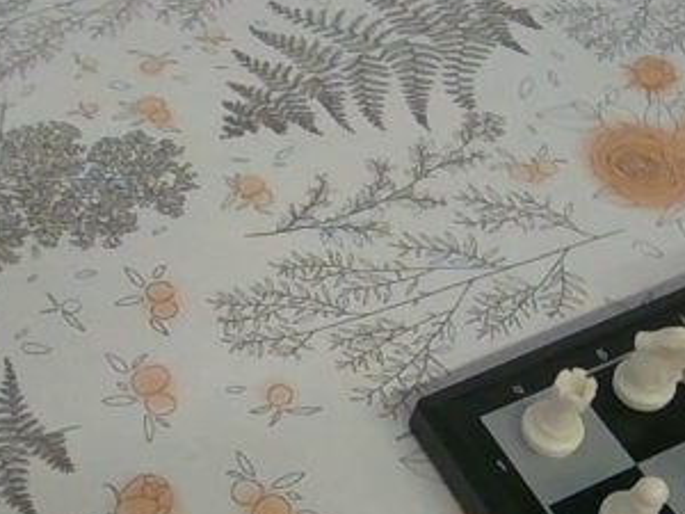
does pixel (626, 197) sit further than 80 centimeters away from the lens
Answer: No
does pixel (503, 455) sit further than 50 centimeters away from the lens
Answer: No
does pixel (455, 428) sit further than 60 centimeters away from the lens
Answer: No
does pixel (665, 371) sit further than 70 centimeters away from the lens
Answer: No
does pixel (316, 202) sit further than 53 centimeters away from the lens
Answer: No
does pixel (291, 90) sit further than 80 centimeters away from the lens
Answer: No
